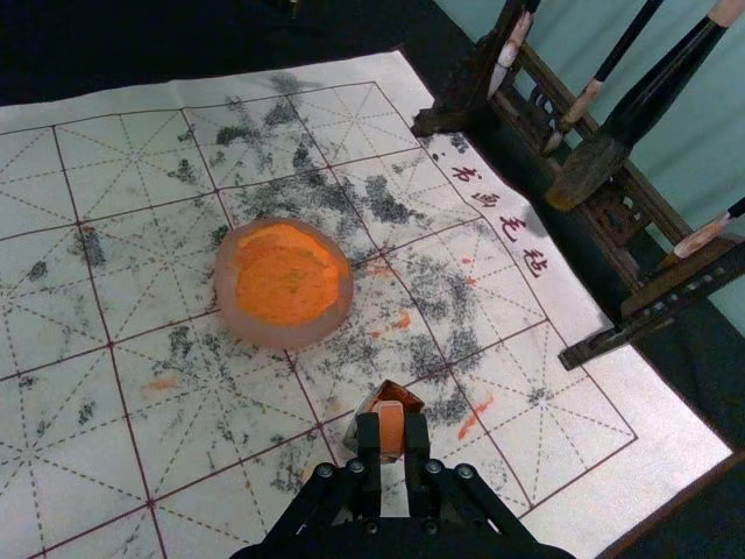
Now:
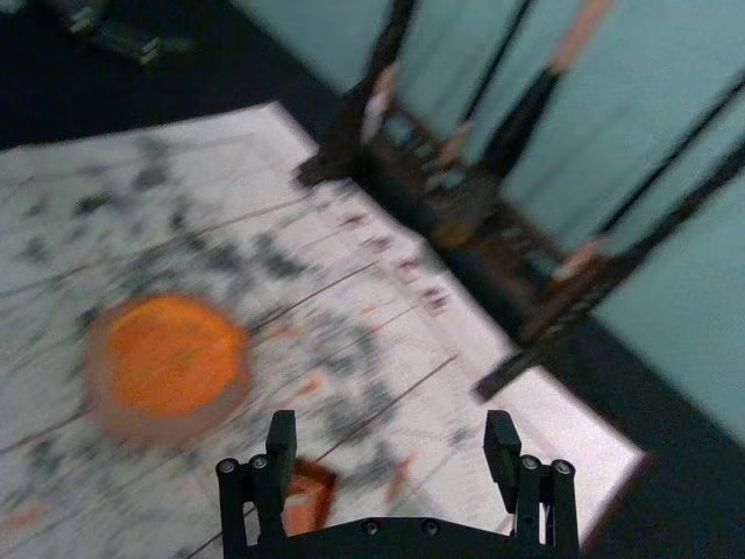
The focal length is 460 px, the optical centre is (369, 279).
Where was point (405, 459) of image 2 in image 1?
[482, 404]
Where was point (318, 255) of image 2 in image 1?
[427, 203]
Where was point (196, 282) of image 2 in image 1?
[312, 214]
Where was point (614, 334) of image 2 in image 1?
[731, 327]
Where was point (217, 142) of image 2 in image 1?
[343, 84]
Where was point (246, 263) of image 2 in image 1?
[359, 202]
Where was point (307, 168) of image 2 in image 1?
[426, 117]
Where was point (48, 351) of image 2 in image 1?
[189, 256]
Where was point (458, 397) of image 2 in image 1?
[544, 359]
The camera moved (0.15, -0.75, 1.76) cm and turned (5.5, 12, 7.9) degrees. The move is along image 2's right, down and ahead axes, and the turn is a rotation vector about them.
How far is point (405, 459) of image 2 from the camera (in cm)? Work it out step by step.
Match in image 1: (482, 404)
Lens distortion: small
With the camera's turn undone = (482, 404) rotated by (-5.5, -12, -7.9) degrees = (404, 438)
Disparity in y = 438 − 459 = -21 px
Pixels from centre = 438 − 279 = 159 px
Depth = (focal length × move down − pixels from centre × move ahead) ÷ disparity = (460 × (-0.75) − 159 × 1.76) ÷ (-21) = (-345 − 279.84) ÷ (-21) = -624.84 ÷ (-21) = 29.8 cm
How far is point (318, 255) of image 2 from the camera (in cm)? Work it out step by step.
Match in image 1: (427, 203)
Lens distortion: small
With the camera's turn undone = (427, 203) rotated by (-5.5, -12, -7.9) degrees = (323, 247)
Disparity in y = 247 − 255 = -8 px, too small to triangulate
Estimated depth ≈ 38.4 cm
